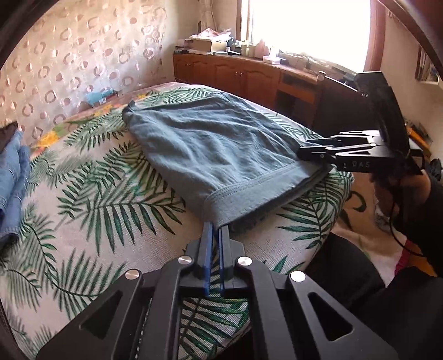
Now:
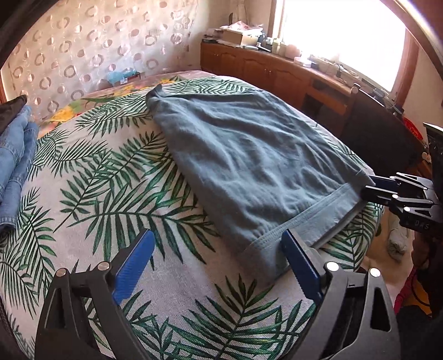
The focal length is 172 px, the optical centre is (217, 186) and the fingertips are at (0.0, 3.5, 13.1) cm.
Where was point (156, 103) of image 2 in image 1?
[130, 117]
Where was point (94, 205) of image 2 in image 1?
[86, 204]
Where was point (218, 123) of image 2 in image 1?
[182, 125]
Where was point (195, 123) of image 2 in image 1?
[162, 129]
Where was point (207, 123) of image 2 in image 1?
[172, 127]
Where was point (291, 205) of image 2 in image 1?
[243, 176]
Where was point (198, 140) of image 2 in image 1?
[165, 141]
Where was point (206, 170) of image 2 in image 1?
[171, 163]
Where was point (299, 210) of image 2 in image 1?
[251, 178]
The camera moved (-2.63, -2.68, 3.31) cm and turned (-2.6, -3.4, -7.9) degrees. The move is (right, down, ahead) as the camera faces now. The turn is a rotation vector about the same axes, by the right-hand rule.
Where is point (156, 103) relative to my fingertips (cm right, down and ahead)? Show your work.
In image 1: (130, 117)
Lens distortion: too large to triangulate
Estimated depth ≈ 22.3 cm
Right of the camera ≈ -9.2 cm
Down from the camera ≈ -12.5 cm
From the fingertips = (right, down, depth) - fingertips = (-9.2, -12.5, 22.3) - (0.0, 3.5, 13.1) = (-9.2, -16.0, 9.2) cm
Is that point where the fingertips would close? no
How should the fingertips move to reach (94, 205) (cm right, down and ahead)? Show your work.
In image 1: (86, 204)
Lens distortion: too large to triangulate
Estimated depth ≈ 13.9 cm
Right of the camera ≈ -12.3 cm
Down from the camera ≈ 1.9 cm
From the fingertips = (right, down, depth) - fingertips = (-12.3, 1.9, 13.9) - (0.0, 3.5, 13.1) = (-12.3, -1.6, 0.8) cm
Is that point where the fingertips would close? no
